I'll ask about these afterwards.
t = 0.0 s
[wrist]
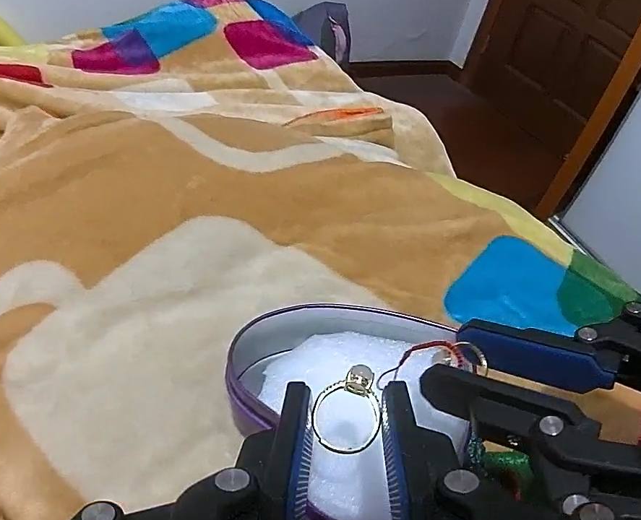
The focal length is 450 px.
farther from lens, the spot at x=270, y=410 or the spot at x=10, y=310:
spot at x=10, y=310
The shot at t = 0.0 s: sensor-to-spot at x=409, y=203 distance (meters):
0.291
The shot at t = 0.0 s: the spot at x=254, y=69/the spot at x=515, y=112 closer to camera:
spot at x=254, y=69
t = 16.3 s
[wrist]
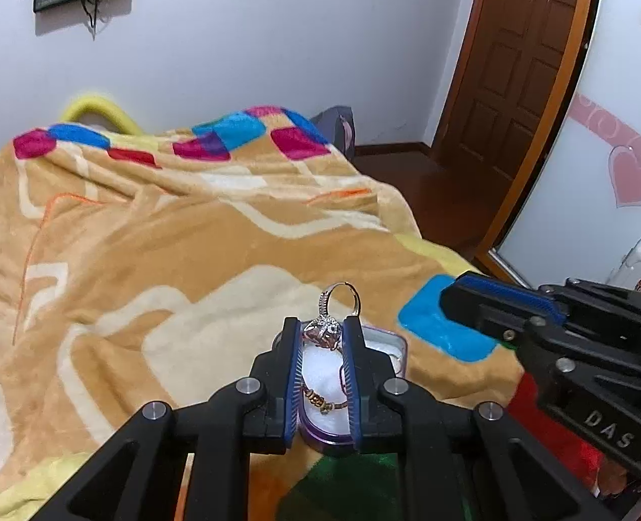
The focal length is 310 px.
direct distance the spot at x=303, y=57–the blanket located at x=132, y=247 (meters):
1.354
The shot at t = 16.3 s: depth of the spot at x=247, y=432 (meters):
0.068
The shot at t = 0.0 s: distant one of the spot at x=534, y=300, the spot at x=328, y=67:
spot at x=328, y=67
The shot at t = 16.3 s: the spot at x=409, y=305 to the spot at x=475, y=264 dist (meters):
1.154
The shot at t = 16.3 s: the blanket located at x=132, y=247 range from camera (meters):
0.268
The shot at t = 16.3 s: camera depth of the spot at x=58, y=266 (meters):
0.285
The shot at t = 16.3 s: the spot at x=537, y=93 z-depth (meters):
1.203
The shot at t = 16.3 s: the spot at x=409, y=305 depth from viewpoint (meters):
0.293
